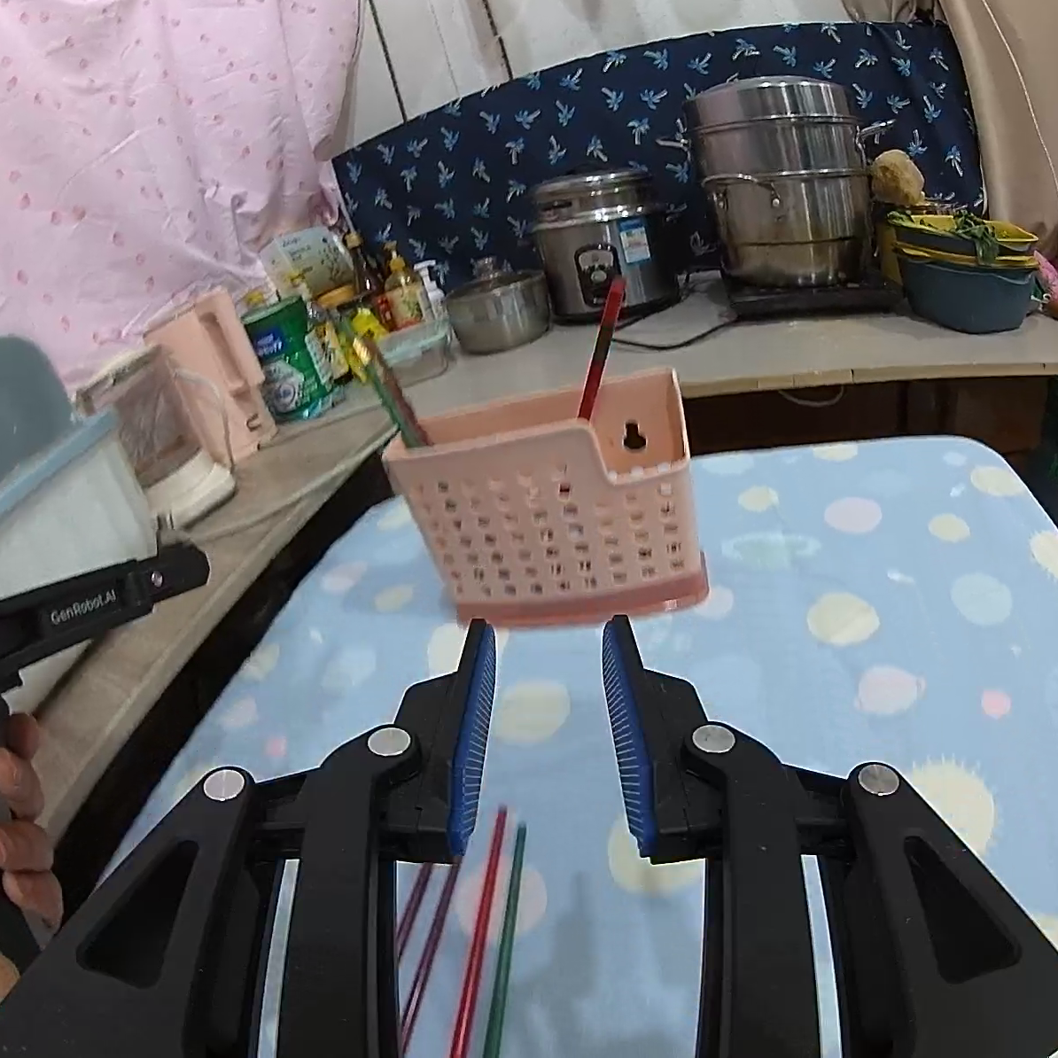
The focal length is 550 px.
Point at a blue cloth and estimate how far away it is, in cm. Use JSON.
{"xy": [443, 183], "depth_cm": 108.0}
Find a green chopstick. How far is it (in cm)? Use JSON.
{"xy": [517, 867], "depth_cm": 22.8}
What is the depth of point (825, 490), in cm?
42.0
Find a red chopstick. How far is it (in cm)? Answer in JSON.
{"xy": [615, 288], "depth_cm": 27.4}
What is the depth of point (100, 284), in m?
0.574
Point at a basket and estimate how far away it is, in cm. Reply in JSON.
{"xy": [546, 516], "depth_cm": 33.4}
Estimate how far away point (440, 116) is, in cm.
97.5
